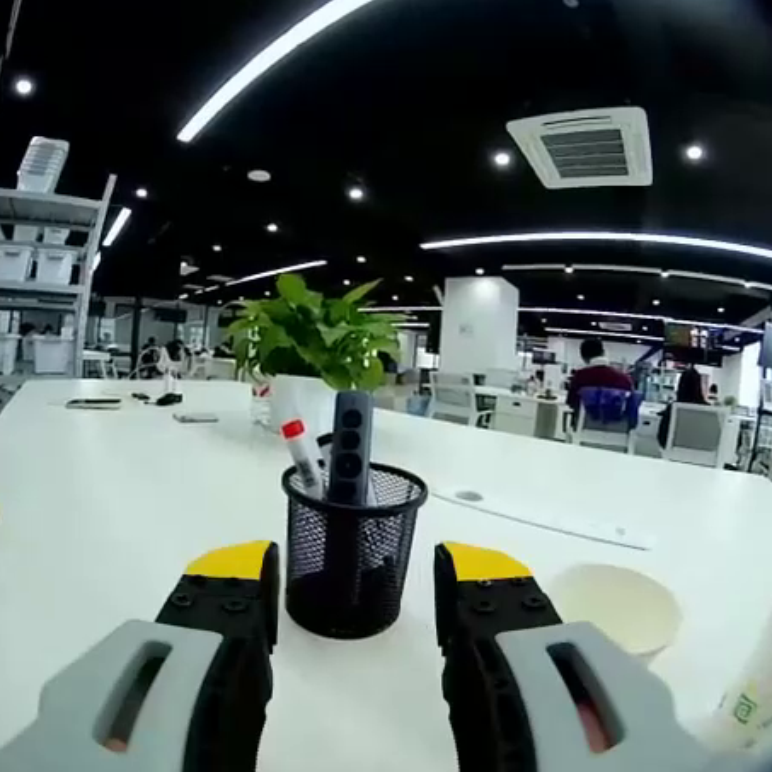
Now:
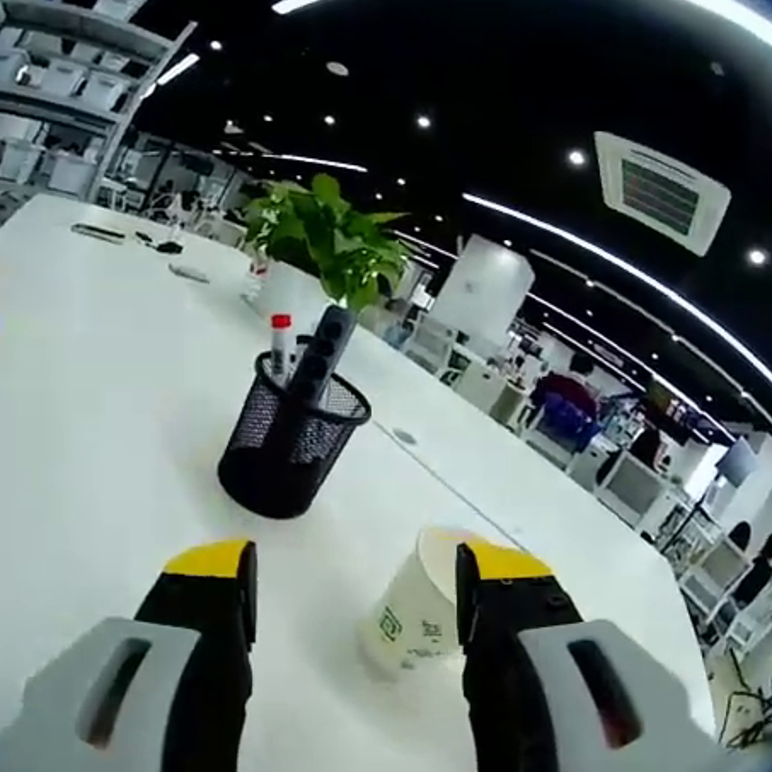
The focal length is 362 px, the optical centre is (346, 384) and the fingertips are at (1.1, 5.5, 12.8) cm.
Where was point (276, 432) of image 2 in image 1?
[334, 546]
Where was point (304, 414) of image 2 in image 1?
[356, 518]
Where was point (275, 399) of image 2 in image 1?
[319, 514]
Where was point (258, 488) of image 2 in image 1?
[334, 612]
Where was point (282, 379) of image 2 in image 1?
[317, 490]
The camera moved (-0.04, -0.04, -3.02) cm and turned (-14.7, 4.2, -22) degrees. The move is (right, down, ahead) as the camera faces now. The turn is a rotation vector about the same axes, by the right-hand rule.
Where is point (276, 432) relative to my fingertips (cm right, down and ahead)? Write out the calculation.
Same point in image 1: (334, 546)
Lens distortion: small
Without the rotation = (334, 546) rotated by (14.7, -4.2, 22) degrees = (270, 427)
Parallax in x = 270 − 276 = -6 px, too small to triangulate
Depth by eye ≈ 22.9 cm
Right of the camera = (x − centre x) × depth / focal length = (276 − 346) × 22.9 / 362 = -4.4 cm
Down from the camera = (y − centre y) × depth / focal length = (432 − 384) × 22.9 / 362 = 3.0 cm
From the fingertips = (right, down, depth) − fingertips = (-4.4, 3.0, 22.9) − (1.1, 5.5, 12.8) = (-5.5, -2.5, 10.1) cm
Would closing now pinch that exact spot? no
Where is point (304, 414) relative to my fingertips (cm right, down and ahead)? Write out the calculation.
Same point in image 1: (356, 518)
Lens distortion: small
Without the rotation = (356, 518) rotated by (14.7, -4.2, 22) degrees = (299, 412)
Parallax in x = 299 − 304 = -5 px, too small to triangulate
Depth by eye ≈ 22.2 cm
Right of the camera = (x − centre x) × depth / focal length = (304 − 346) × 22.2 / 362 = -2.6 cm
Down from the camera = (y − centre y) × depth / focal length = (414 − 384) × 22.2 / 362 = 1.8 cm
From the fingertips = (right, down, depth) − fingertips = (-2.6, 1.8, 22.2) − (1.1, 5.5, 12.8) = (-3.7, -3.7, 9.4) cm
Would closing now pinch that exact spot? no
